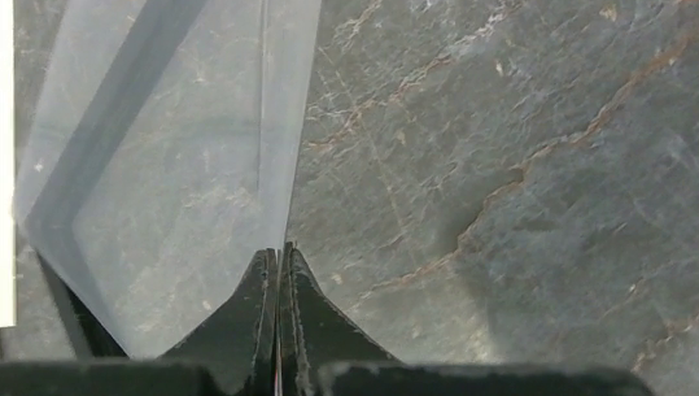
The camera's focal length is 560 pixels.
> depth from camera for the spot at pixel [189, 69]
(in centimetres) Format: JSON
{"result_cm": 26.9}
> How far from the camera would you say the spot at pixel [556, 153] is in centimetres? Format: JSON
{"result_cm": 17.4}
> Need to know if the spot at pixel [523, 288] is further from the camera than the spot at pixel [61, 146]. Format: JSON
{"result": false}
